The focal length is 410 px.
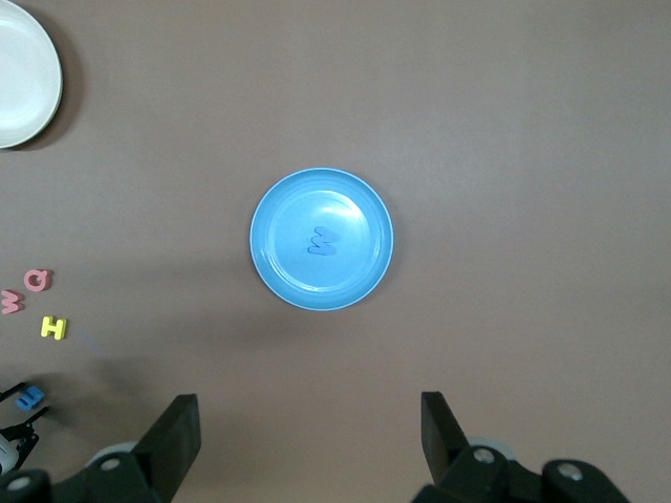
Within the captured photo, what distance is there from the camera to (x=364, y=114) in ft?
1.85

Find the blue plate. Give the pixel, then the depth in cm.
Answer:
[276,267], 57.6 cm

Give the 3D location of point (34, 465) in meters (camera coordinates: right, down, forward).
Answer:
(-0.475, 0.333, 0.630)

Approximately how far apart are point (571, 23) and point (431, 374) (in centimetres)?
52.7

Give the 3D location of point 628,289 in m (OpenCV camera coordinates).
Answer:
(0.422, 0.053, 0.583)

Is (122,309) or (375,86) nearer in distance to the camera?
(375,86)

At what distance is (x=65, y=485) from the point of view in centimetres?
10.5

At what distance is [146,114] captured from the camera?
0.57 meters

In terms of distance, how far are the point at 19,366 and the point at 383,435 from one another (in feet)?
1.85

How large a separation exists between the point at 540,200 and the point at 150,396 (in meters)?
0.64

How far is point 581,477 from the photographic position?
0.308 feet

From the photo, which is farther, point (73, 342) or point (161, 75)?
point (73, 342)

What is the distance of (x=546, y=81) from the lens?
0.55 meters

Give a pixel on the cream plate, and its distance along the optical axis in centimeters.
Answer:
[22, 73], 55.8 centimeters

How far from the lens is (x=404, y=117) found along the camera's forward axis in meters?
0.56

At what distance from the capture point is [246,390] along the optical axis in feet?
2.00

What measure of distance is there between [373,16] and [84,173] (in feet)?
1.52

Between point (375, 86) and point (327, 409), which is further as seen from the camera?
point (327, 409)

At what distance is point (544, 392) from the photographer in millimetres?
602
